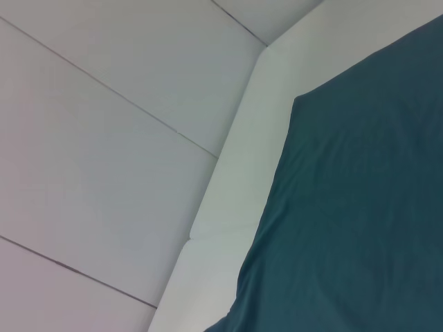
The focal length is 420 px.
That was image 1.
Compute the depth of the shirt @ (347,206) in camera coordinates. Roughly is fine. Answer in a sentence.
From where the picture was taken, the shirt @ (347,206) is about 53 cm away.
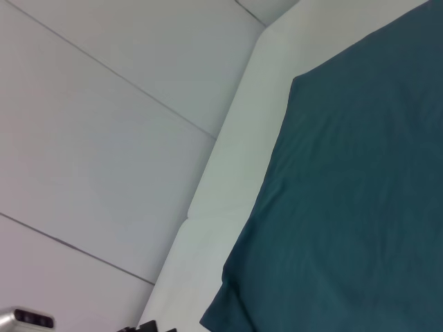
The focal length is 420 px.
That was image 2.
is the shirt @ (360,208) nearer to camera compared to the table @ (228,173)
Yes
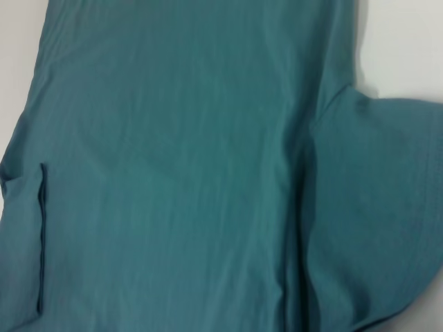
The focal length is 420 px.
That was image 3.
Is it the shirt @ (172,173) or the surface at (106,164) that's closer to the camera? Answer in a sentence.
When the shirt @ (172,173) and the surface at (106,164) are compared by distance to the camera, the closer is the shirt @ (172,173).
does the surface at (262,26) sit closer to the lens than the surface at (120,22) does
Yes
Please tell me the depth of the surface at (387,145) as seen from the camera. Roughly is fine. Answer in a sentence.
The distance between the lens and the surface at (387,145) is 23 cm.
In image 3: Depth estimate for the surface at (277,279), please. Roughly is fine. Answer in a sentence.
The surface at (277,279) has a depth from the camera of 25 cm.
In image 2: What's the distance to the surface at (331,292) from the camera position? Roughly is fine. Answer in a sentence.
The range from the camera to the surface at (331,292) is 46 cm.
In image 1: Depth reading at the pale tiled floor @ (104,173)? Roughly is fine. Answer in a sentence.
Along the camera's viewing axis, the pale tiled floor @ (104,173) is 89 cm out.
